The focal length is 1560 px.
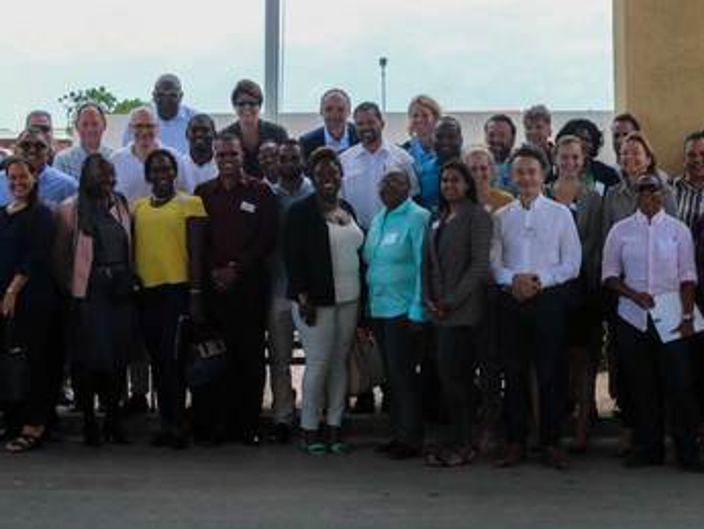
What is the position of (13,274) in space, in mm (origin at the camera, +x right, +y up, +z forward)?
(-1935, -58, 8809)

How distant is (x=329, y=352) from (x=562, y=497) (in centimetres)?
175

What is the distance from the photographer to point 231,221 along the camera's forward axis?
8825mm

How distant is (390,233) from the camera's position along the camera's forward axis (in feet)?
28.3

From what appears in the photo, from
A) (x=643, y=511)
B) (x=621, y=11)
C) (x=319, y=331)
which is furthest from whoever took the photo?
(x=621, y=11)

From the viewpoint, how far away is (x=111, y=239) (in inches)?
347

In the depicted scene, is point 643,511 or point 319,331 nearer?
point 643,511

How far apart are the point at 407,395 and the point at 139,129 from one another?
2.48 metres

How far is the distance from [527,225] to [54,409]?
3.03m

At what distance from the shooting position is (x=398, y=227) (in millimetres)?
8612

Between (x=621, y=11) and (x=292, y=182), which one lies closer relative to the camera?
(x=292, y=182)

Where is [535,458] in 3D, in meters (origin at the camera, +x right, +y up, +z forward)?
(1.02, -1.08, 8.80)

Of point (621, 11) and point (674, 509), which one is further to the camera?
point (621, 11)

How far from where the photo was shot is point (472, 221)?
8.36m

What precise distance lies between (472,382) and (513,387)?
243 mm

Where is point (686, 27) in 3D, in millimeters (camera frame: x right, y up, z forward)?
(2197, 1560, 10503)

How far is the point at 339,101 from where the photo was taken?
10.1 m

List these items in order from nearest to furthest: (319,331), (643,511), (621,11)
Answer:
(643,511)
(319,331)
(621,11)

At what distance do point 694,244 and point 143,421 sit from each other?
140 inches

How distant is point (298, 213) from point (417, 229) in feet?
2.21

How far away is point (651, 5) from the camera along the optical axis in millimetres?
10588

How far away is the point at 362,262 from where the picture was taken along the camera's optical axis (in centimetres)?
885

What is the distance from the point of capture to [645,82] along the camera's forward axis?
1053cm
